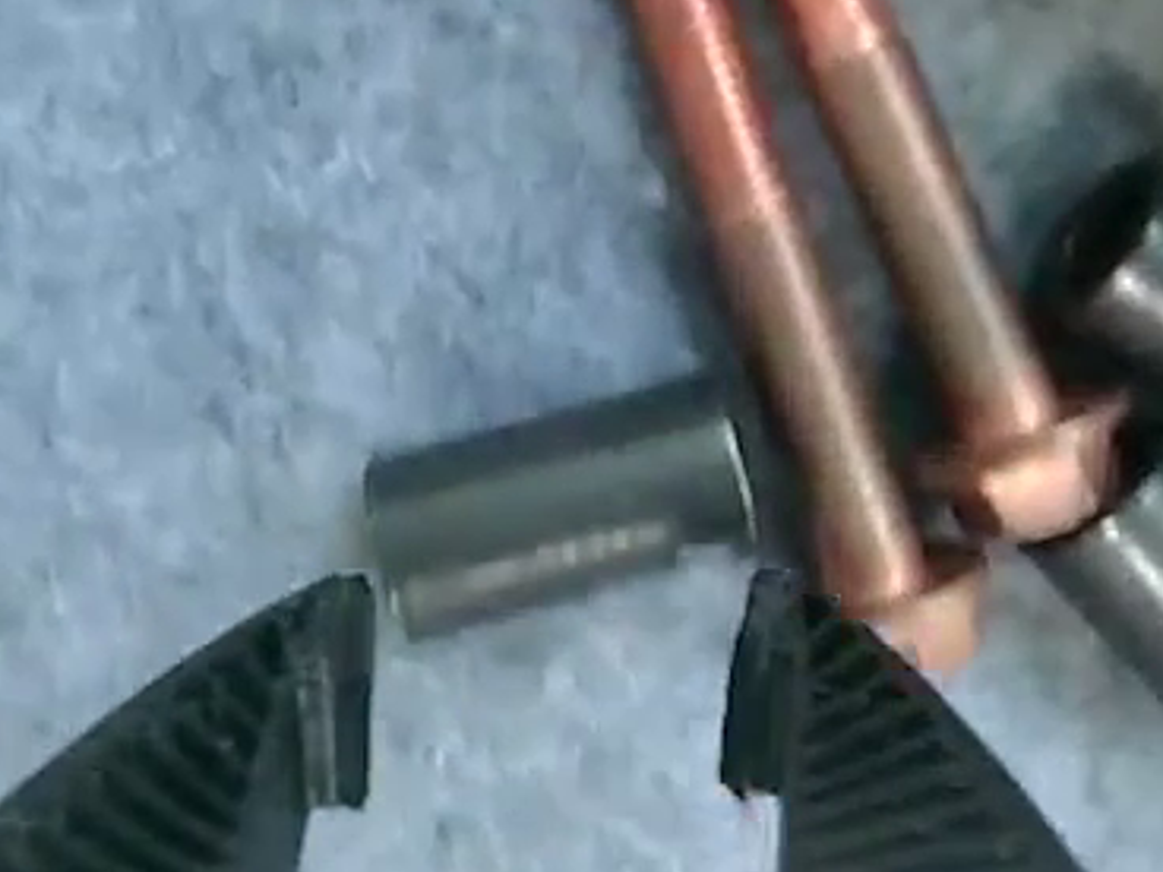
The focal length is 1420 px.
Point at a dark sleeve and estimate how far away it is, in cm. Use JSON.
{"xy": [554, 503], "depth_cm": 13.6}
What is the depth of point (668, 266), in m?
0.141
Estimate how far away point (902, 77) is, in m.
0.130
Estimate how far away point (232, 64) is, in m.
0.139
